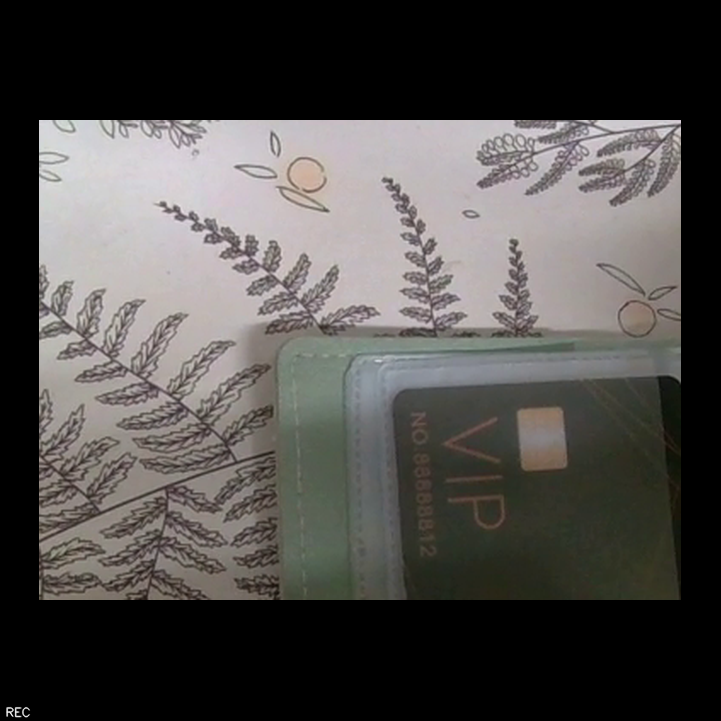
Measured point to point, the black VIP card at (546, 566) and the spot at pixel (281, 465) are 4.9cm apart.
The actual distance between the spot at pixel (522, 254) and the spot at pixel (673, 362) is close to 3.6cm.
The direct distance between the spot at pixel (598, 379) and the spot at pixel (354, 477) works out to 4.8cm.
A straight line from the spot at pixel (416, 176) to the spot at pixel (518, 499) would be 6.7cm long.
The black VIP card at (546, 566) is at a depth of 11.3cm.
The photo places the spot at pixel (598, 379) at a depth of 12.1cm.
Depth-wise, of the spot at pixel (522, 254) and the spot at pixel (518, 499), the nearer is the spot at pixel (518, 499).
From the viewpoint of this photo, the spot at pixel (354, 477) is 11.4cm away.
